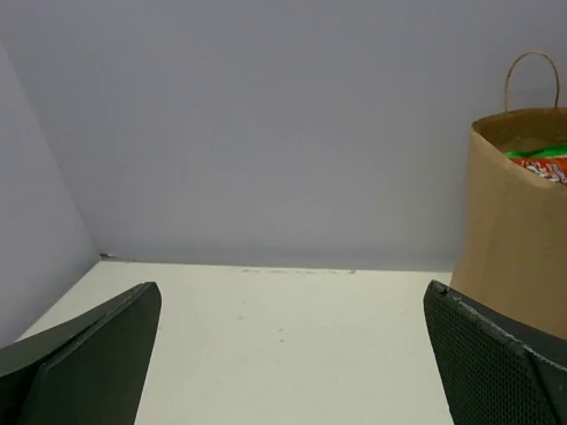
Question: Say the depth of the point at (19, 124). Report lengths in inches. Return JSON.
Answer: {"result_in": 39.3}

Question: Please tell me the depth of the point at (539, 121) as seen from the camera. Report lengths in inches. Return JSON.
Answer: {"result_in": 26.7}

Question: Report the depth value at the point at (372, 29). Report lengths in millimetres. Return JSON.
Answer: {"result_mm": 718}

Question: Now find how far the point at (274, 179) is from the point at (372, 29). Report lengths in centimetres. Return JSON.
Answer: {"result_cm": 33.7}

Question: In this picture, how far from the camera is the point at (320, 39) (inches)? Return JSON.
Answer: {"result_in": 29.6}

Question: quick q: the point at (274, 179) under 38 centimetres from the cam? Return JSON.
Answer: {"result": false}

